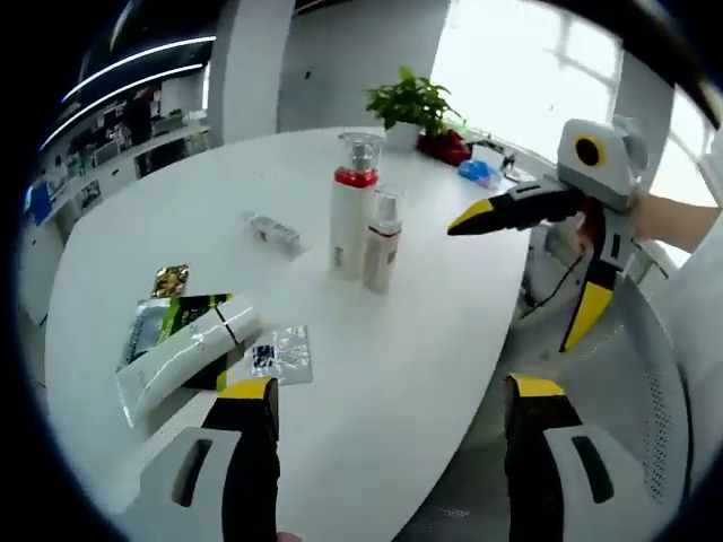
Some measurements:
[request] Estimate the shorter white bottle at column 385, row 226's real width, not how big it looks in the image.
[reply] 0.03 meters.
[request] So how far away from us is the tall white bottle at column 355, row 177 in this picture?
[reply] 0.21 meters.
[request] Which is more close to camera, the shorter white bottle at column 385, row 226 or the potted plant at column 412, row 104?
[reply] The shorter white bottle.
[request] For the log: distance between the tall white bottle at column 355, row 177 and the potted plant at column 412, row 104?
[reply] 0.77 meters.
